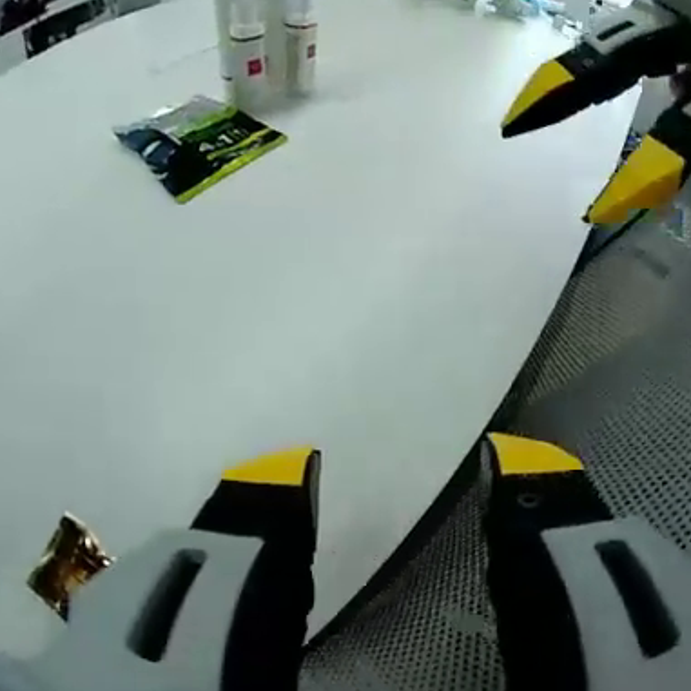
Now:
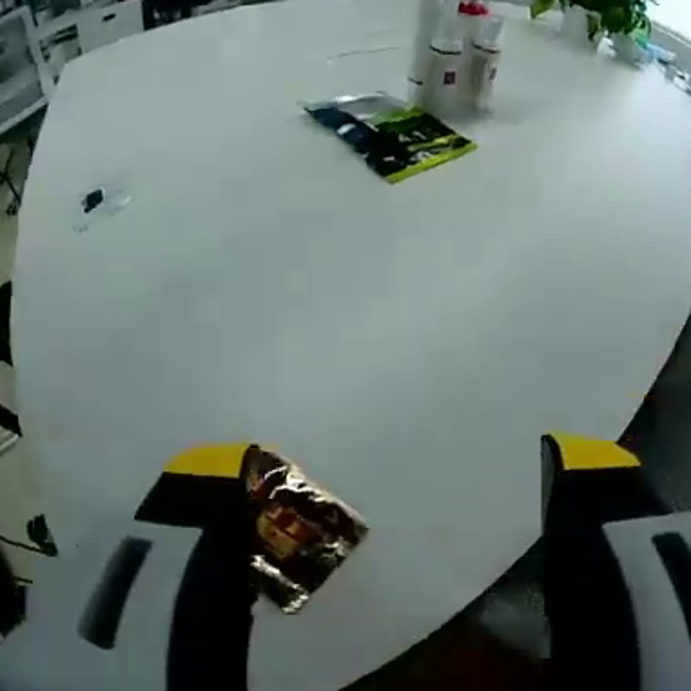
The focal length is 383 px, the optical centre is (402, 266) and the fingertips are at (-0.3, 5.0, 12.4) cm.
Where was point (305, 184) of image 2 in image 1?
[105, 220]
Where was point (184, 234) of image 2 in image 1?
[8, 295]
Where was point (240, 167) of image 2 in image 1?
[55, 213]
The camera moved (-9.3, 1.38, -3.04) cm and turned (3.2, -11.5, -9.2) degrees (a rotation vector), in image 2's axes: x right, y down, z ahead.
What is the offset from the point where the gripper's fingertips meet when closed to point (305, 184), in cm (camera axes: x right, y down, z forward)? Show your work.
Match in image 1: (105, 220)
Lens distortion: too large to triangulate
Depth by eye ≈ 29.8 cm
Right of the camera ≈ -7.8 cm
Down from the camera ≈ -6.7 cm
Offset = (right, down, depth) - fingertips = (-7.8, -6.7, 29.8) - (-0.3, 5.0, 12.4) = (-7.5, -11.7, 17.4) cm
Between the fingers? no
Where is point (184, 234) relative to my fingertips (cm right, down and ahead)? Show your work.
Match in image 1: (8, 295)
Lens distortion: too large to triangulate
Depth by eye ≈ 24.8 cm
Right of the camera ≈ -16.0 cm
Down from the camera ≈ -2.3 cm
Offset = (right, down, depth) - fingertips = (-16.0, -2.3, 24.8) - (-0.3, 5.0, 12.4) = (-15.7, -7.3, 12.4) cm
Between the fingers? no
